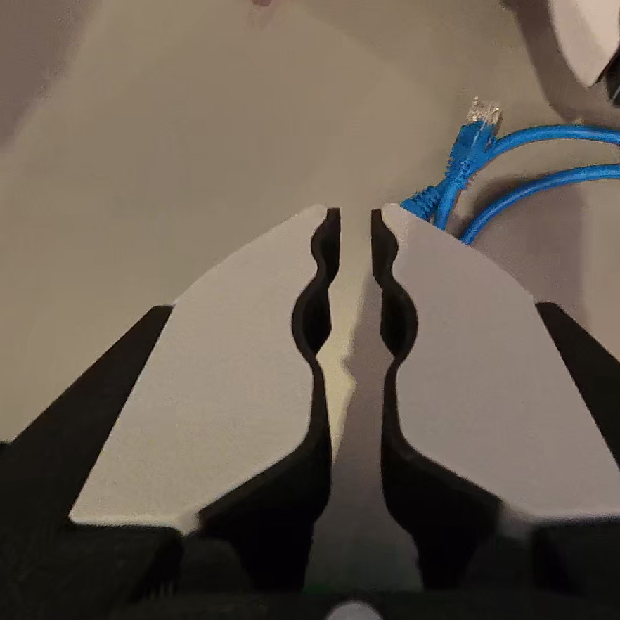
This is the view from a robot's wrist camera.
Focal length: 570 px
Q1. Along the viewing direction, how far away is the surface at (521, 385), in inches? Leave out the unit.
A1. 3

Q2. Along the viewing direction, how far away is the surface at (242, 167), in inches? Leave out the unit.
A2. 11

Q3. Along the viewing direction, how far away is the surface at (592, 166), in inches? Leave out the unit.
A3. 9

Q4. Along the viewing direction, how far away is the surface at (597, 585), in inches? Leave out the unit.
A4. 2

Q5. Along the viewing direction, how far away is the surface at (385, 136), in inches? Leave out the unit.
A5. 10

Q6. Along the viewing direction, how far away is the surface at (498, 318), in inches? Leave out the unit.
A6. 4

